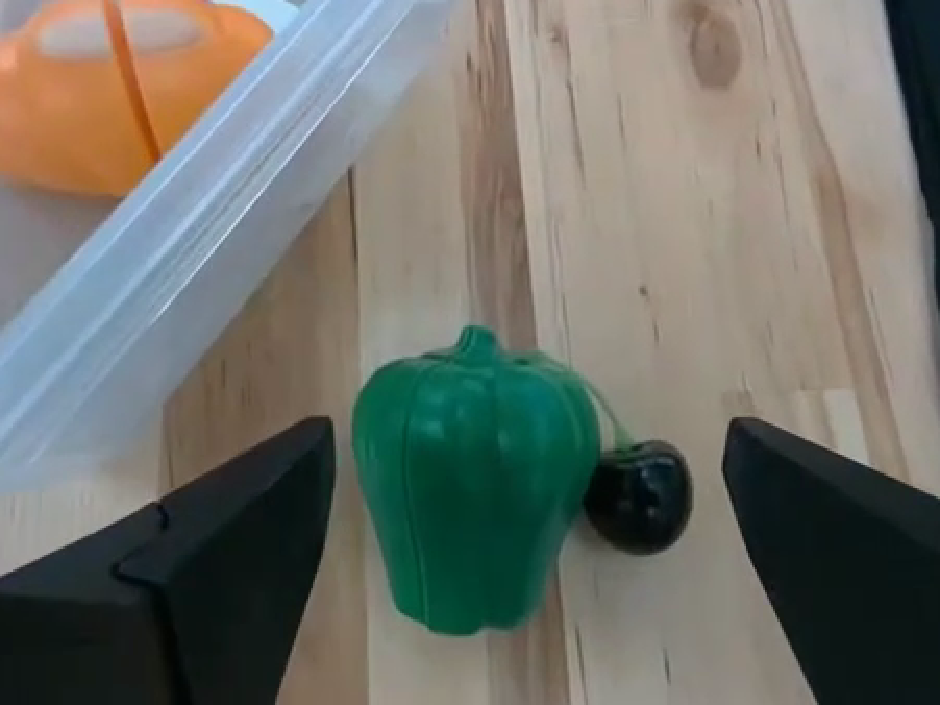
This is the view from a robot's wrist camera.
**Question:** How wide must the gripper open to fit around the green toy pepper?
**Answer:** 4.6 cm

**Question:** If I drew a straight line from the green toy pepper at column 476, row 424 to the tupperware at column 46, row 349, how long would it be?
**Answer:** 6.6 cm

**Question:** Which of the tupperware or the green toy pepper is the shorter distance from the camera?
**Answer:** the tupperware

